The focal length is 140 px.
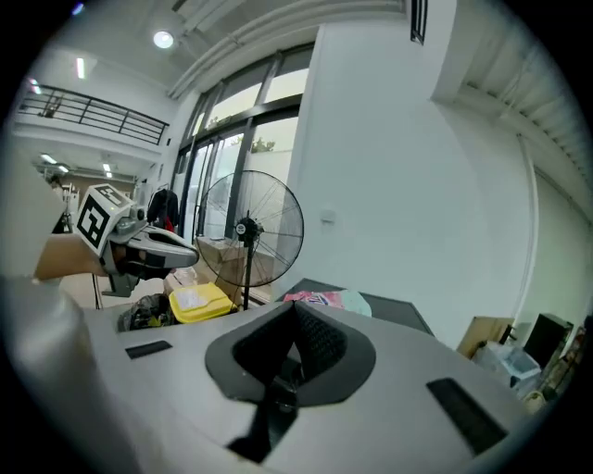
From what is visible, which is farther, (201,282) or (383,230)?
(201,282)

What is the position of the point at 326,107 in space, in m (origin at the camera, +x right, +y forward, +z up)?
(0.296, 0.992, 1.136)

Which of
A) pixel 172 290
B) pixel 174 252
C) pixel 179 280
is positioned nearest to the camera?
pixel 174 252

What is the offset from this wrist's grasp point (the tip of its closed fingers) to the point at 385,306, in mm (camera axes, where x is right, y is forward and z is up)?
(423, 419, -277)

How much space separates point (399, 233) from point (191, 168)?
3.648 m

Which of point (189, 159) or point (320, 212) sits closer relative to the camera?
point (320, 212)

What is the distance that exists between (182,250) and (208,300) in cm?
87.5

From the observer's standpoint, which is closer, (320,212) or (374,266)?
(374,266)

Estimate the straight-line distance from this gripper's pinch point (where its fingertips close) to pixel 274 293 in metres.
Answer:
1.211

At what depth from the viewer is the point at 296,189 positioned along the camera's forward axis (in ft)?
3.643

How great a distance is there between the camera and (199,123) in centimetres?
242.9

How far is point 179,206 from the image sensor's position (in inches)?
102.35

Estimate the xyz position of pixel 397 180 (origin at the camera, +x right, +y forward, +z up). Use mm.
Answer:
(718, 803, 366)

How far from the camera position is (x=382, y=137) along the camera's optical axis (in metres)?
0.826

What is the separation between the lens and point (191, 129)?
2.618 metres

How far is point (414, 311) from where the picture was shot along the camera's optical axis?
0.470m

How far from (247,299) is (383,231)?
1156mm

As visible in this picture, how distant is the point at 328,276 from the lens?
100.9cm

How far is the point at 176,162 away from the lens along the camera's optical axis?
2880 mm

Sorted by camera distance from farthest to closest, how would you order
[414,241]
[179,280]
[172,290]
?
1. [179,280]
2. [172,290]
3. [414,241]

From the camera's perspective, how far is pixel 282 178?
152.6cm

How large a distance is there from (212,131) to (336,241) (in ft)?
9.610

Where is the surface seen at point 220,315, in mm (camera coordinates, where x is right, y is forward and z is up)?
(-478, 790, -536)

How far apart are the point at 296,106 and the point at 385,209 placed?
162.8cm

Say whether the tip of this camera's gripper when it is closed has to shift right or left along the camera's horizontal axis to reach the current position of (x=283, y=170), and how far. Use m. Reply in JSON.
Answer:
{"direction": "left", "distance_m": 0.104}

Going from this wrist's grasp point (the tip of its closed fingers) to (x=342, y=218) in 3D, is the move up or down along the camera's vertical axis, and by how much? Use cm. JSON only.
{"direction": "up", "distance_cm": 16.1}

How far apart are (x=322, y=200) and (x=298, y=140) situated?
59.9 centimetres
